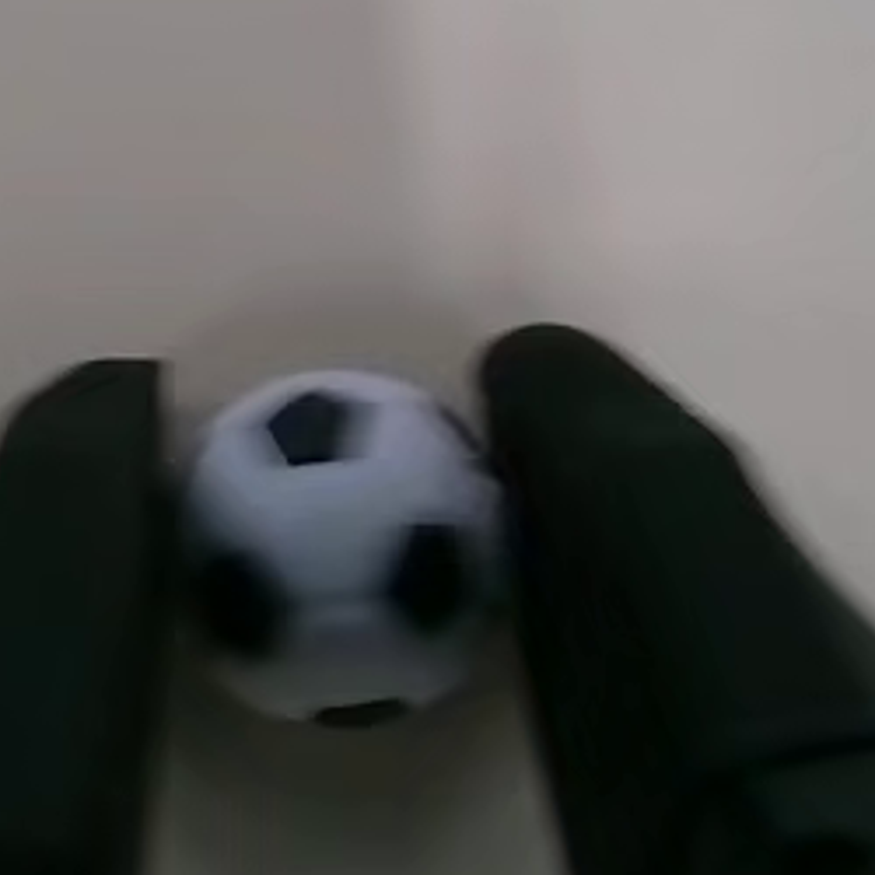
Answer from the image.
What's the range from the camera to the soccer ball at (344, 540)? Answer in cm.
Approx. 8 cm
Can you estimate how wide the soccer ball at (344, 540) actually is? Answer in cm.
Approx. 2 cm
